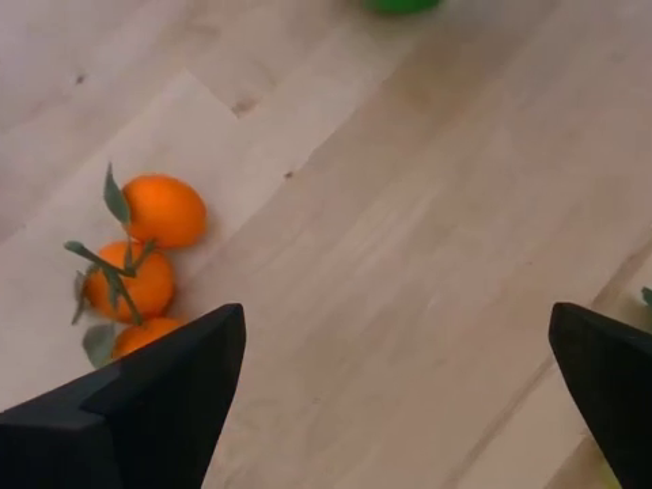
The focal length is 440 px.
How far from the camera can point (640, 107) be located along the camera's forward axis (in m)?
0.271

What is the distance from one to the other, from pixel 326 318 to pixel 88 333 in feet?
0.398

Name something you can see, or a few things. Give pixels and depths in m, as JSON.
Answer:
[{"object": "oranges", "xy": [144, 269], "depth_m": 0.227}]

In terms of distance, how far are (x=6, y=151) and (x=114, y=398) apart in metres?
0.267

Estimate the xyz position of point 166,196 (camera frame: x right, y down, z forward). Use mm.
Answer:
(-80, -24, 227)

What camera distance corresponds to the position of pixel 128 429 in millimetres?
64

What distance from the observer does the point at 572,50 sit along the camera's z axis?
275 mm

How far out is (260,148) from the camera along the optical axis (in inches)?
10.52

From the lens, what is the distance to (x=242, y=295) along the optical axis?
0.257 metres

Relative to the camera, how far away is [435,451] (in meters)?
0.246

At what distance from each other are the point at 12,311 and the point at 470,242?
265 millimetres

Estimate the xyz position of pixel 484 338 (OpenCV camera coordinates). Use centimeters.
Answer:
(9.4, 5.6, 25.4)

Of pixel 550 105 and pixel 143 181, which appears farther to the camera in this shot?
pixel 550 105

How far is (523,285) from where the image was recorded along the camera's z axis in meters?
0.257

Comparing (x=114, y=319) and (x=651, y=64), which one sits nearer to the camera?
(x=114, y=319)

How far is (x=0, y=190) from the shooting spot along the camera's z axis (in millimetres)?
264

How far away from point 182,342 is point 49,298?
217 mm
